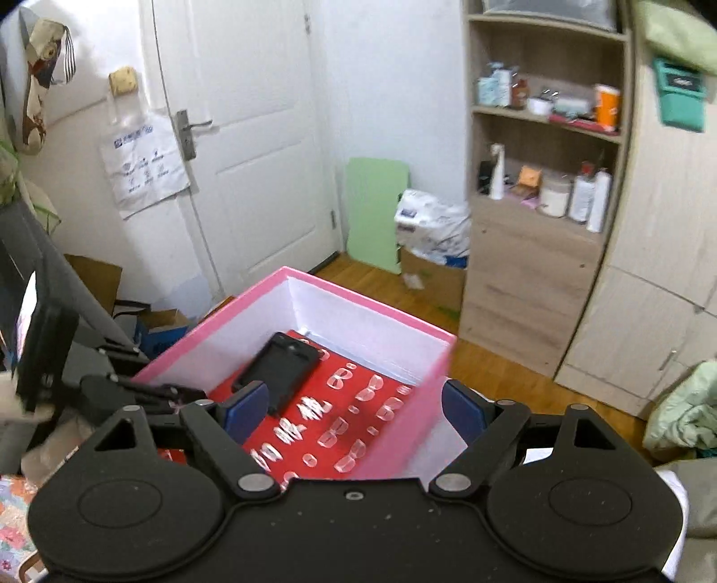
camera distance the spot at (339, 258) minus the spot at (501, 218): 961 millimeters
the metal handle seen at (185, 136) observed depth: 1009 millimeters
depth margin the spot at (352, 193) over the spot at (171, 286): 513 millimeters
far object the spot at (562, 81) vs the spot at (387, 31): The spot at (387, 31)
dist the spot at (387, 31) to the metal handle seen at (185, 136): 944 millimeters
